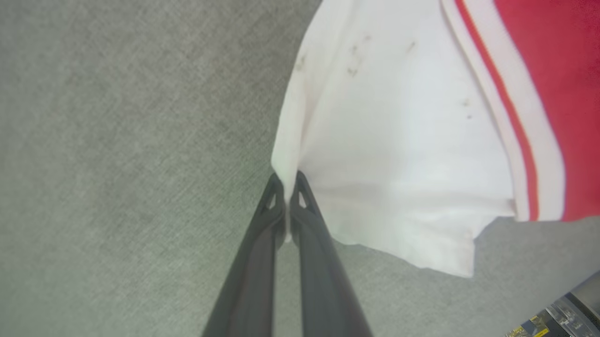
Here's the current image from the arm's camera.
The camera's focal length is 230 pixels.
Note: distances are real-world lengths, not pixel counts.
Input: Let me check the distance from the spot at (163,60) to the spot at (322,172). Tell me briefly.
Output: Looks like 3.3 in.
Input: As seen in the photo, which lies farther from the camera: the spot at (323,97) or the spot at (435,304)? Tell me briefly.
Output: Farther: the spot at (435,304)
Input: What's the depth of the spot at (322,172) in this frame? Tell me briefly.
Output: About 4.2 in.
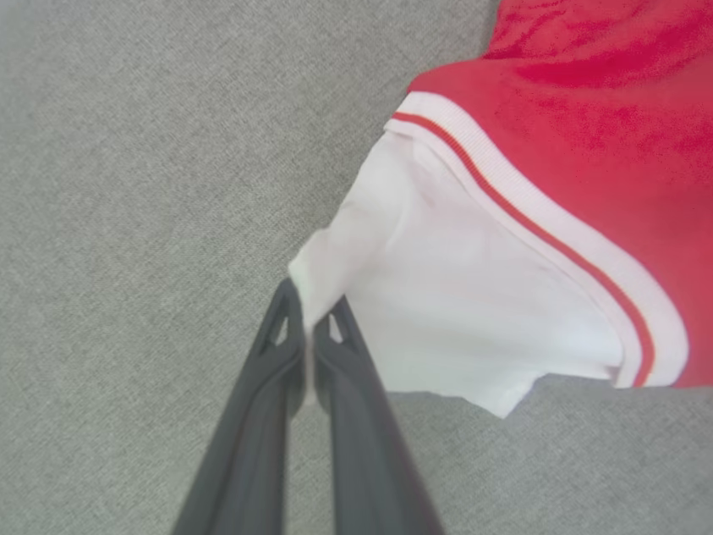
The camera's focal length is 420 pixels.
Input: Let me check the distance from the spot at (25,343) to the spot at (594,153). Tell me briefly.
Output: Looks like 10.8 in.
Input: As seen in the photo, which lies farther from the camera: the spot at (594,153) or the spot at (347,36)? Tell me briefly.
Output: Farther: the spot at (347,36)
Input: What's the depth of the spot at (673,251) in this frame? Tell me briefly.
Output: About 5.9 in.
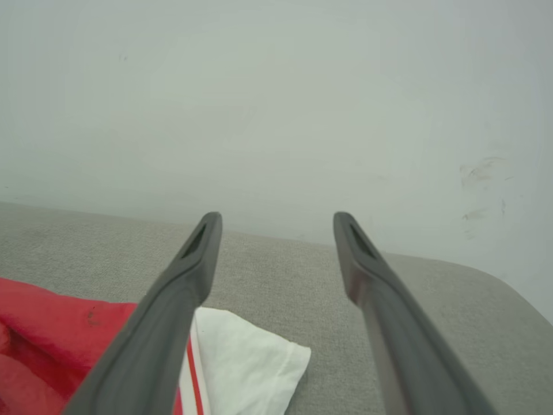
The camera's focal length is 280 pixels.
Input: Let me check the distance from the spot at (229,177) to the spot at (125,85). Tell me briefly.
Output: Looks like 11.3 in.
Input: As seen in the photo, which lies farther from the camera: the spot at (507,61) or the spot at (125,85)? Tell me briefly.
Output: Farther: the spot at (125,85)
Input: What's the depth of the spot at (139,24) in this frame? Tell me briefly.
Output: About 20.8 in.
